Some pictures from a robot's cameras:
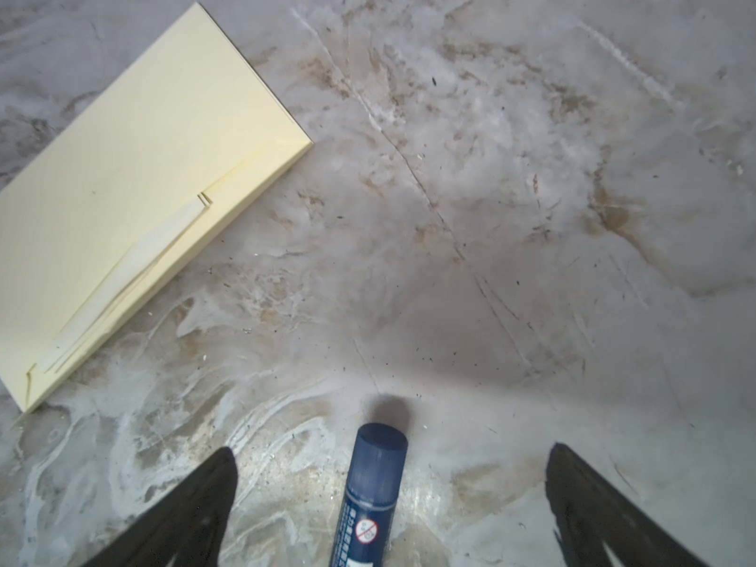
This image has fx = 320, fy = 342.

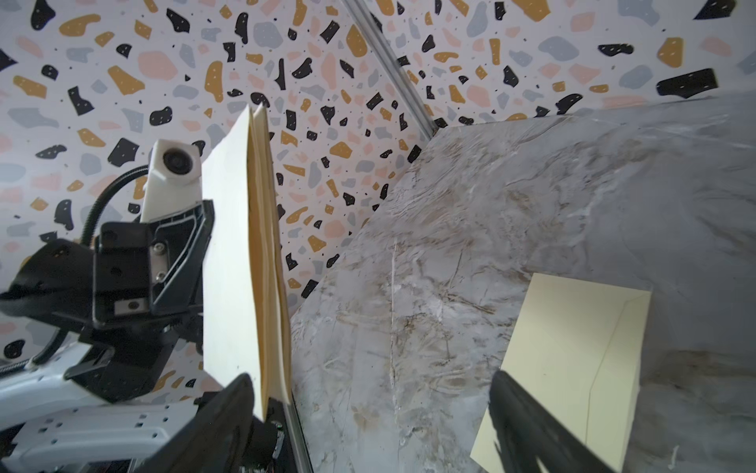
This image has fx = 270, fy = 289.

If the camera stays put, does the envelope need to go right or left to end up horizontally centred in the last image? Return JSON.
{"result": "left"}

